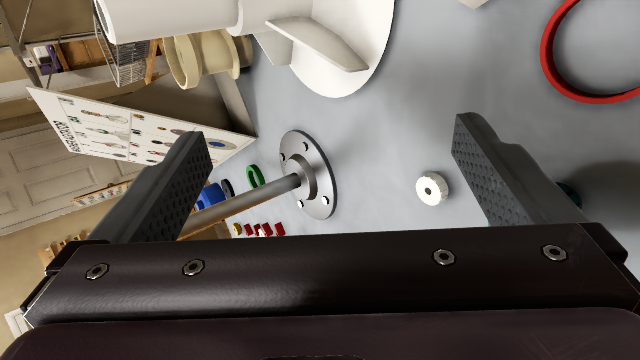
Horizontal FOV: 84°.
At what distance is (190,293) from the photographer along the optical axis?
0.224 ft

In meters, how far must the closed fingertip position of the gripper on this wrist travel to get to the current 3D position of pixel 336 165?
0.264

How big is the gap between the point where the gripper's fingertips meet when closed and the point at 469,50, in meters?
0.144

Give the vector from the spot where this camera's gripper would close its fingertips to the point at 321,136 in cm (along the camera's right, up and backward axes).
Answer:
(-0.2, 3.5, -26.8)

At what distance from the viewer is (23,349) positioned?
0.198 ft

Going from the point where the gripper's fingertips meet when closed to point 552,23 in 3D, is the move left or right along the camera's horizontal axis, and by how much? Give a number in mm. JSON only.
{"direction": "right", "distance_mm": 121}

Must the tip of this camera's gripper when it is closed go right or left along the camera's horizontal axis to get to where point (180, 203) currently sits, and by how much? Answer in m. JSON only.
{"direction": "left", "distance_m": 0.056}

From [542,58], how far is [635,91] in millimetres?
47

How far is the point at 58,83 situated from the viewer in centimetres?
330.9

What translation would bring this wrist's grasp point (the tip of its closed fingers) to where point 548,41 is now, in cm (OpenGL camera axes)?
(12.2, 5.9, -3.4)

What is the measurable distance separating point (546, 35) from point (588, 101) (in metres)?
0.042

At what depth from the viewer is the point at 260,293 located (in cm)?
6.7

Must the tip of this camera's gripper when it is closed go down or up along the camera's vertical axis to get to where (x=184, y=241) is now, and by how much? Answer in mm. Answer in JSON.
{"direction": "down", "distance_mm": 31}

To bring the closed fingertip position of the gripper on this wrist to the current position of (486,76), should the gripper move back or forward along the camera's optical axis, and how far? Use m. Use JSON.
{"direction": "forward", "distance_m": 0.076}

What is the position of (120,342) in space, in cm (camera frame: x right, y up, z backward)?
(-3.3, -2.7, -6.0)

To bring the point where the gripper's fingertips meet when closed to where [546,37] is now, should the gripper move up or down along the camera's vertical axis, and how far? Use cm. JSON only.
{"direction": "up", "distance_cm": 6.1}

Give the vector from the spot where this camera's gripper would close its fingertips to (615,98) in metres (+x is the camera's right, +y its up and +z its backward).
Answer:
(0.146, 0.024, -0.018)

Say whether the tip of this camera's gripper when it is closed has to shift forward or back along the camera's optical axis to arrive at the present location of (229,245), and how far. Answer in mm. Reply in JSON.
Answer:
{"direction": "back", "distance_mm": 85}

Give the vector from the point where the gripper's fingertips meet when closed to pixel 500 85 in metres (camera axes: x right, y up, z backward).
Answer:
(0.114, 0.044, -0.071)
